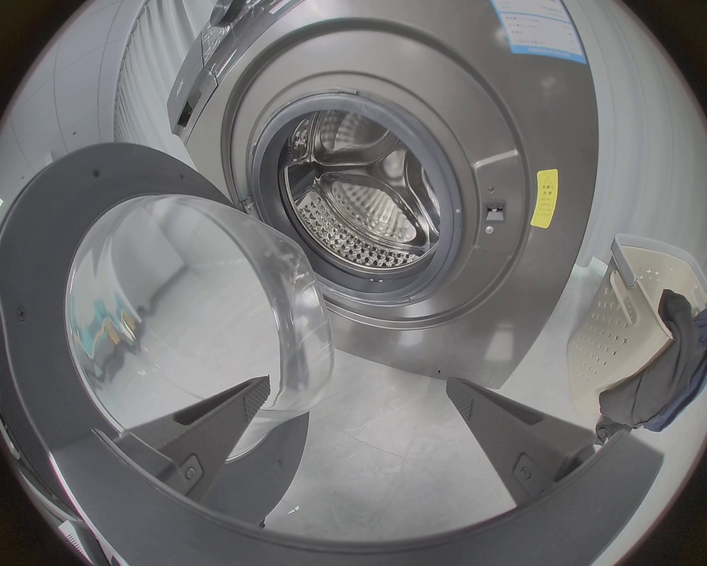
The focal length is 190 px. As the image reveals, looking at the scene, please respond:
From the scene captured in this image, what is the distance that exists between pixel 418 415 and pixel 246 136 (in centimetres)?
66.0

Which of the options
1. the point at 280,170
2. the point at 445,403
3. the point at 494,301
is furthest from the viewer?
the point at 445,403

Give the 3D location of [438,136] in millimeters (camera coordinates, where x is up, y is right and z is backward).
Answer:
(126, 73, -132)

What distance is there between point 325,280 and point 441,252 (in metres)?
0.227

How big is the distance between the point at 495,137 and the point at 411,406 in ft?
1.808

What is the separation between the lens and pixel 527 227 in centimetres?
13.9

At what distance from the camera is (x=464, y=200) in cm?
15.8

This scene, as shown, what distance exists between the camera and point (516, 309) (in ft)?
0.663

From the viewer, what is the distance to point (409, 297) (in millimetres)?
264

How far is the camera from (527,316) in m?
0.199

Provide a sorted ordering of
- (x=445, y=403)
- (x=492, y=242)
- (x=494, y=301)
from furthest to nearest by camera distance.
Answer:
(x=445, y=403) → (x=494, y=301) → (x=492, y=242)

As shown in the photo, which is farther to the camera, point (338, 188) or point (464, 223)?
point (338, 188)

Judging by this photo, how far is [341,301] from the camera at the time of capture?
359mm

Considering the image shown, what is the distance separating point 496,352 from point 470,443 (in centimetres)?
25.6

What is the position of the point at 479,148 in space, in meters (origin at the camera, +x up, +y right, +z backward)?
(0.113, 0.106, -0.122)

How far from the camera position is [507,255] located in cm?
16.9

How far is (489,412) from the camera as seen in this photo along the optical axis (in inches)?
2.41

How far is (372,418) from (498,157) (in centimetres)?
57.3

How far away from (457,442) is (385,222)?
604mm

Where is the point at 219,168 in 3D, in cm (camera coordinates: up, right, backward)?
(20.4, -23.8, -26.5)

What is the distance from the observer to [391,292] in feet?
0.982

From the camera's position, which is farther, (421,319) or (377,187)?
(377,187)
